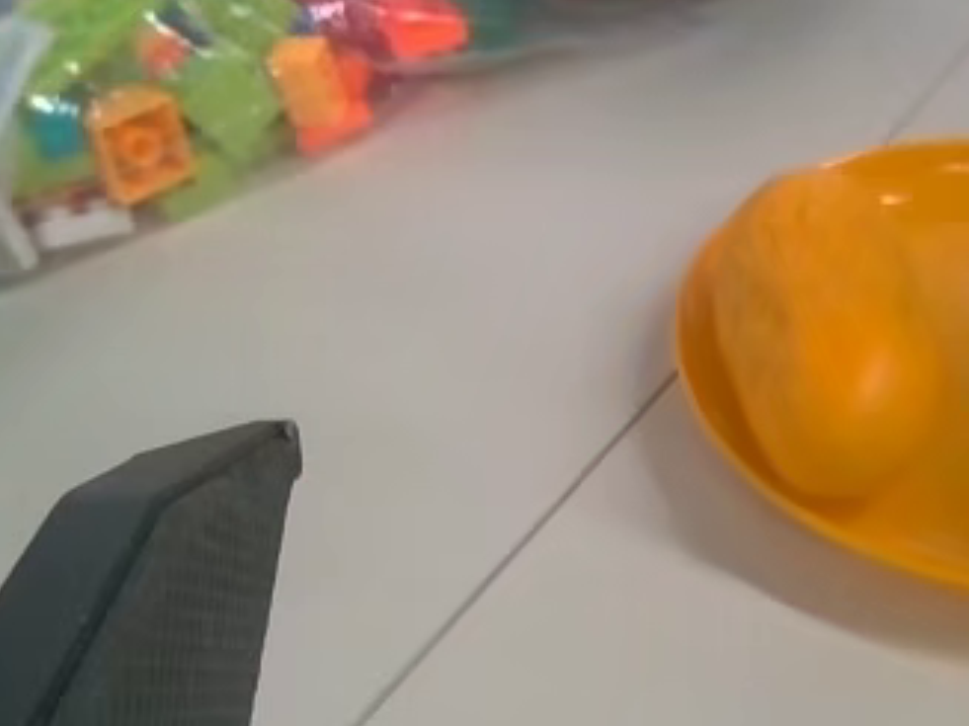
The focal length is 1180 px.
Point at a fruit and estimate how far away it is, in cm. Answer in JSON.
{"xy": [822, 348], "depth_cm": 28.5}
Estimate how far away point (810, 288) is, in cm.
29.7
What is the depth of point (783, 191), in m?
0.333
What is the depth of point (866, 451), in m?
0.284
